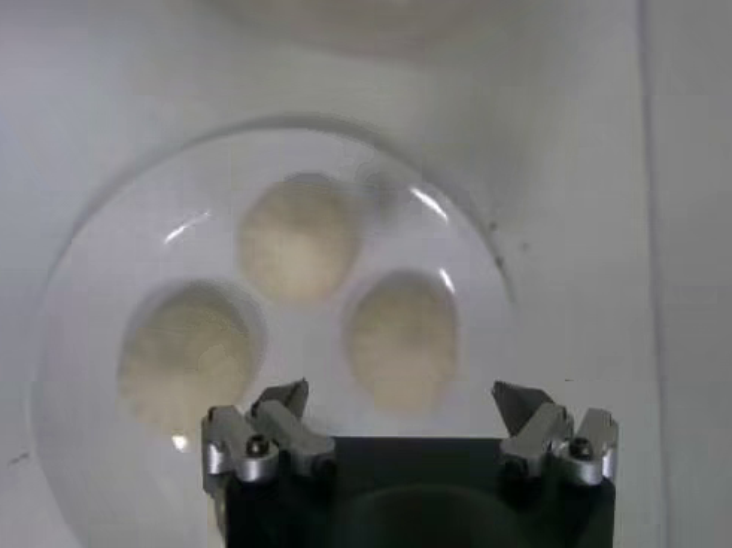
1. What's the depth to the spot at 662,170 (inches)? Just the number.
15.6
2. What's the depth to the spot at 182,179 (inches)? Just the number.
12.4
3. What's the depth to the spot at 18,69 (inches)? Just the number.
12.2
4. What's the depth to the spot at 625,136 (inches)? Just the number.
15.4
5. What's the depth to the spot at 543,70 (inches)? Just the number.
14.9
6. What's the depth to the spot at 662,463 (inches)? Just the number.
14.9
